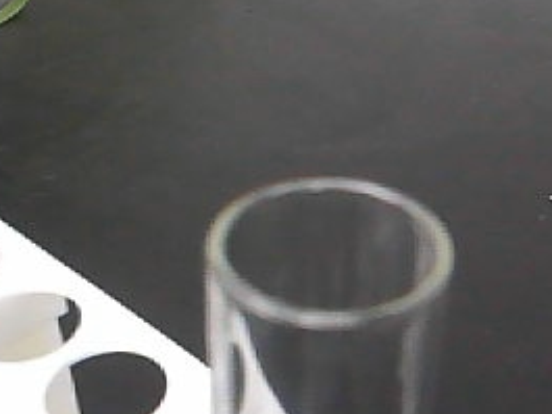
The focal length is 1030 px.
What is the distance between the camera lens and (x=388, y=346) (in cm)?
8.0

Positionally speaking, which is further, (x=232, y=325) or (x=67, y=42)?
(x=67, y=42)

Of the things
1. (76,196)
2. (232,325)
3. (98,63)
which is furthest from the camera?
(98,63)

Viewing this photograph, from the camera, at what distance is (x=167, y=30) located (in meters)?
0.558

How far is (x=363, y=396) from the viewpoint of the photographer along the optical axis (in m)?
0.082

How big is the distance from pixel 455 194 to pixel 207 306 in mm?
119

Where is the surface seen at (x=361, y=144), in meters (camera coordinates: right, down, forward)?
(0.038, -0.028, 0.456)

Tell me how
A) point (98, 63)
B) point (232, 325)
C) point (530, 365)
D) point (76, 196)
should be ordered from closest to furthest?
point (232, 325) → point (530, 365) → point (76, 196) → point (98, 63)

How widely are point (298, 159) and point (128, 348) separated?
0.788 feet

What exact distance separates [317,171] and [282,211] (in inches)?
13.37

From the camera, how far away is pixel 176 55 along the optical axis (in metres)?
0.535

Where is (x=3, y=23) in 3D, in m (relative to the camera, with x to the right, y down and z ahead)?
(-0.148, -0.099, 0.569)

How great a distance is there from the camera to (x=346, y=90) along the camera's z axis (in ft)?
1.633

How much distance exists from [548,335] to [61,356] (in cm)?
19.5

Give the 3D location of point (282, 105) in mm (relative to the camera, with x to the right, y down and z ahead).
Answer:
(3, -48, 488)

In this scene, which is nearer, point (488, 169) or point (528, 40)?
point (488, 169)

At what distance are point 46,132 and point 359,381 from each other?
410 mm

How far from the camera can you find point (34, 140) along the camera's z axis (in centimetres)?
46.6

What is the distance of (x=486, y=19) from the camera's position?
56.0 centimetres

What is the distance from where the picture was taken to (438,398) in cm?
32.5

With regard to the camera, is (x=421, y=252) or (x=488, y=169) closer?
(x=421, y=252)

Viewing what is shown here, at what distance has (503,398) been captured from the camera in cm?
32.6

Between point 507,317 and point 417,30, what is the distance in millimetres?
234
